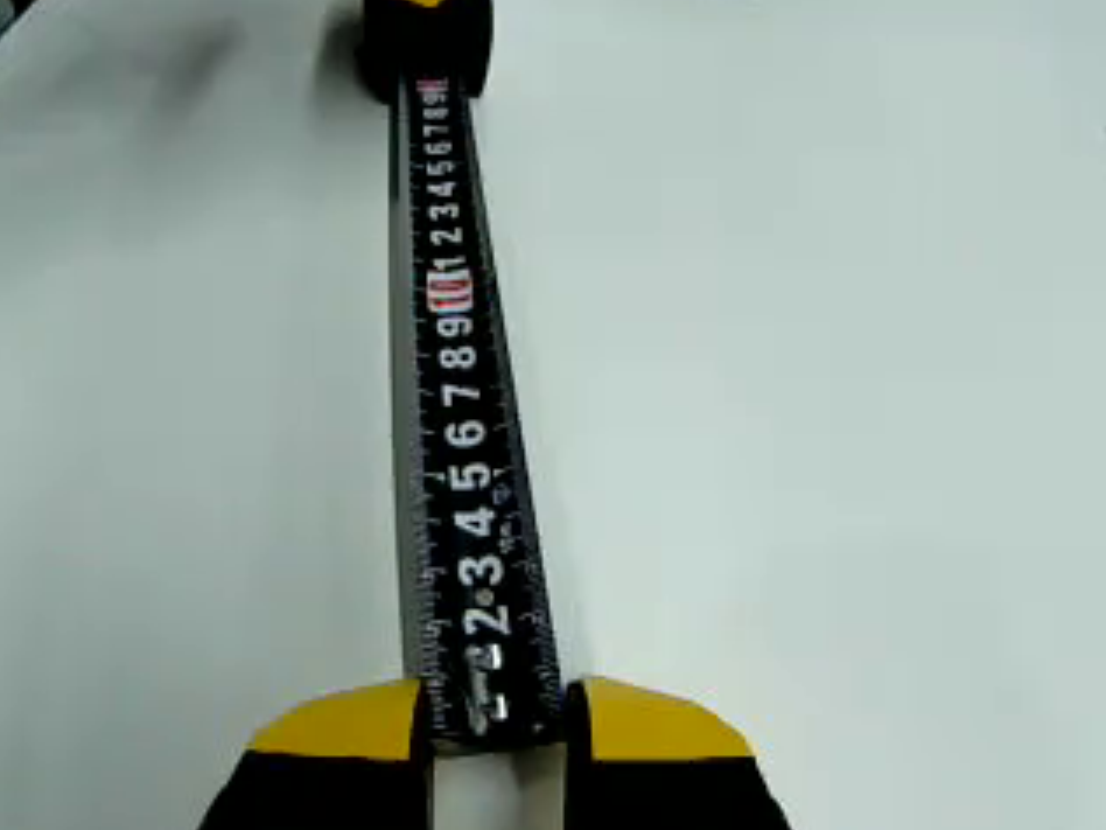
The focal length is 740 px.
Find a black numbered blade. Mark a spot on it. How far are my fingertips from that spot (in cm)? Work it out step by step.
Where the fingertips would meet: pixel (526, 656), depth ≈ 12.5 cm
Black numbered blade: pixel (481, 635), depth ≈ 11.8 cm
Ahead = object depth - fingertip depth = 11.8 - 12.5 = -0.7 cm
Right of the fingertips ≈ -0.8 cm
Down from the fingertips ≈ -0.8 cm
Distance = √(ahead² + right² + down²) = √((-0.7)² + (-0.8)² + (-0.8)²) = 1.3 cm
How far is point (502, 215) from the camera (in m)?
0.215
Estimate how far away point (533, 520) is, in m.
0.140
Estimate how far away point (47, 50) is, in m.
0.305
